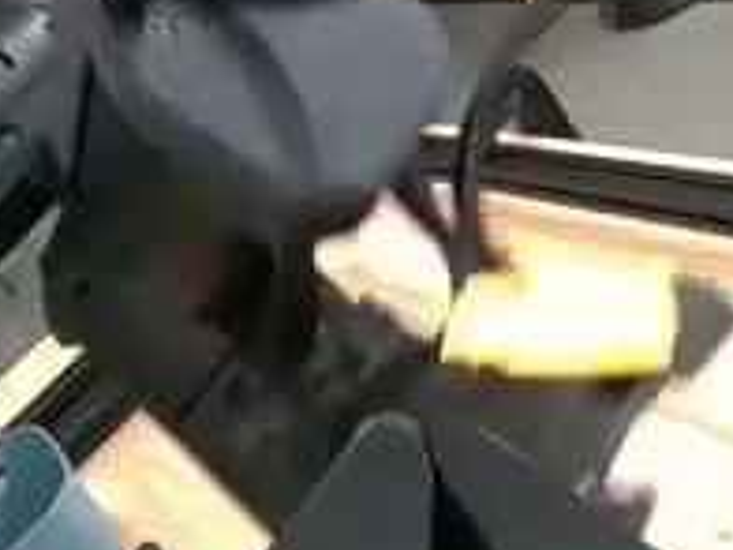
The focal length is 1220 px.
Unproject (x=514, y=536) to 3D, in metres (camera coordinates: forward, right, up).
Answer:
(0.080, 0.010, -0.017)

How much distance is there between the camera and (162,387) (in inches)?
11.04

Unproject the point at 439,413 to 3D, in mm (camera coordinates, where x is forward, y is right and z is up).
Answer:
(241, 14, -27)

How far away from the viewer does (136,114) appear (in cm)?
22.3

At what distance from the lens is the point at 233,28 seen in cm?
23.0

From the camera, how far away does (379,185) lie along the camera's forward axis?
0.226 meters

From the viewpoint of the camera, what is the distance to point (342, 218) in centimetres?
22.7

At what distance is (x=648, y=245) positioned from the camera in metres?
0.569

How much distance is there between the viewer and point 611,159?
0.614 meters

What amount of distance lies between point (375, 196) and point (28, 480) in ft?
1.552

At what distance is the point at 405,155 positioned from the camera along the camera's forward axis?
0.757 ft

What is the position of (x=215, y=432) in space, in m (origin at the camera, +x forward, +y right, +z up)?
(0.276, -0.035, -0.036)

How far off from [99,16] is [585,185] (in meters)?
0.425

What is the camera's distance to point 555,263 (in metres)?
0.595

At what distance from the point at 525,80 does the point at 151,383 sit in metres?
0.459

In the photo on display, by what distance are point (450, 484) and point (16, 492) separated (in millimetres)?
604
